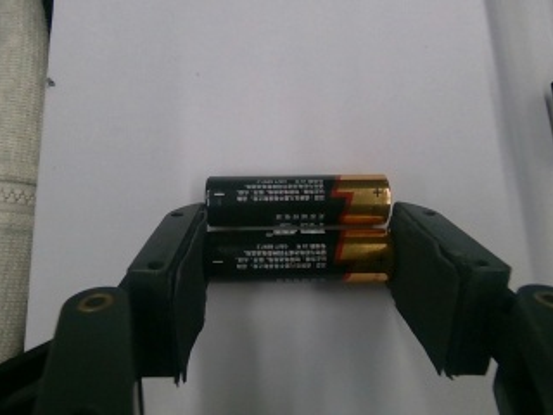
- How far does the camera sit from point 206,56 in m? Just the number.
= 0.121
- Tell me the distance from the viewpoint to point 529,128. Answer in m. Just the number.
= 0.119
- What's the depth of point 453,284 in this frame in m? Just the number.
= 0.065
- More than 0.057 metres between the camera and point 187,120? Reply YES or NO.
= YES.
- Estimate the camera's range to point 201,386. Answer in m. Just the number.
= 0.102
